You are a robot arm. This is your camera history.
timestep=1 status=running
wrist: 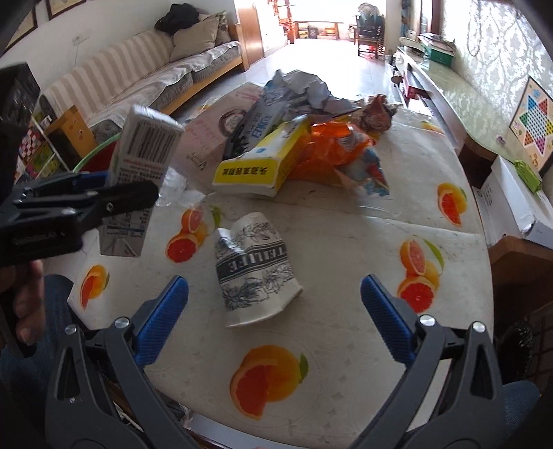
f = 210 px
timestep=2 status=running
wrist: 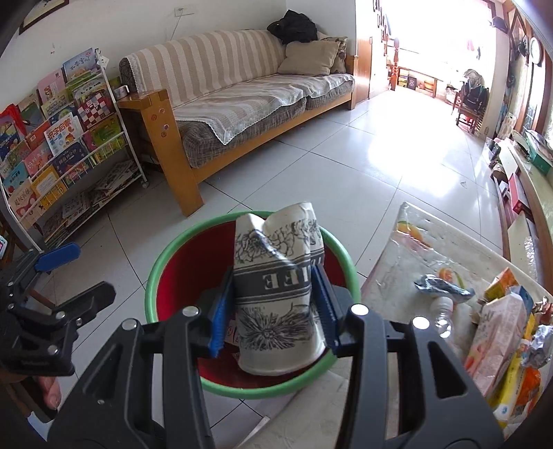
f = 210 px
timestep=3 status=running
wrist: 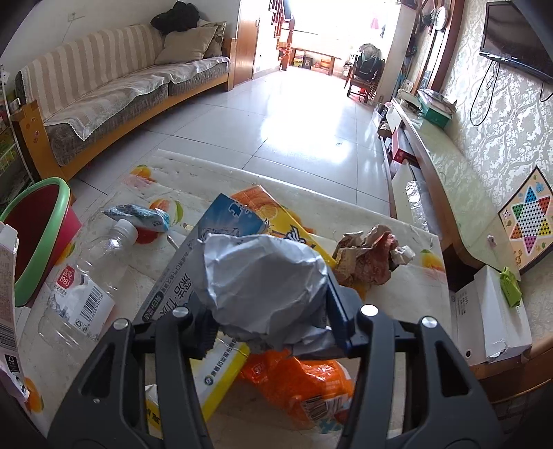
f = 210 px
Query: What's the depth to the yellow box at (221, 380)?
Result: Somewhere near 9.7 cm.
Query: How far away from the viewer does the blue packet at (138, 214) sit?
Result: About 20.7 cm from the camera.
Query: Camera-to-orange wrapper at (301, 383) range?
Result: 9.9 cm from the camera.
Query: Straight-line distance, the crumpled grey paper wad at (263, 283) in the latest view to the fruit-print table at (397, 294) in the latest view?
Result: About 21.9 cm.
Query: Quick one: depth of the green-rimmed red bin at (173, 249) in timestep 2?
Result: I'd say 25.2 cm.
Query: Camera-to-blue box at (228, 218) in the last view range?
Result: It's 16.5 cm away.
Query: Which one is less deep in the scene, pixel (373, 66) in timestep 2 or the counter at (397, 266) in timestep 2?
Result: Going with the counter at (397, 266) in timestep 2.
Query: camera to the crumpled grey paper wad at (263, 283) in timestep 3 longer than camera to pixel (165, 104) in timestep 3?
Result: no
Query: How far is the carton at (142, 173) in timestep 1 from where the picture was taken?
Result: 11.2 cm.
